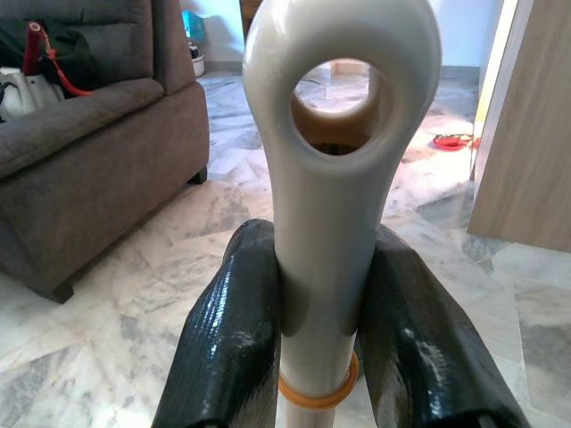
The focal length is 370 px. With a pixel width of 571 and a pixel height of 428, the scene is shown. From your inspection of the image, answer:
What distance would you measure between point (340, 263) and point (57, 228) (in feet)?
3.81

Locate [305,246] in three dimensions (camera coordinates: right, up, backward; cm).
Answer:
(0.3, -0.7, -6.8)

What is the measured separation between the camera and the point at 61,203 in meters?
1.01

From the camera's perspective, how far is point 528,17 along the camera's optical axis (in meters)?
0.92

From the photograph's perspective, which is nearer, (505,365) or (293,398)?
(293,398)

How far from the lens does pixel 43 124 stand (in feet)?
3.11

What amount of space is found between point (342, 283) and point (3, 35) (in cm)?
147.0

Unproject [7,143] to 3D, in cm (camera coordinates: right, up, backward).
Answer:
(-68.2, 15.7, -86.9)

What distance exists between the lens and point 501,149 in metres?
1.11

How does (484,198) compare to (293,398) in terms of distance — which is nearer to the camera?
(293,398)

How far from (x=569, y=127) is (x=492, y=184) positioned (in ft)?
0.84

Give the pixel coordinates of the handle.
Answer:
[334,177]

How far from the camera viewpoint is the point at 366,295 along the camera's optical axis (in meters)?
0.08

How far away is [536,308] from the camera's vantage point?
1.02m

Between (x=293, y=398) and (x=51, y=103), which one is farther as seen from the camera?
(x=51, y=103)

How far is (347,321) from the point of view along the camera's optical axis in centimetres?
8.3

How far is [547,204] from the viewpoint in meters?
1.14
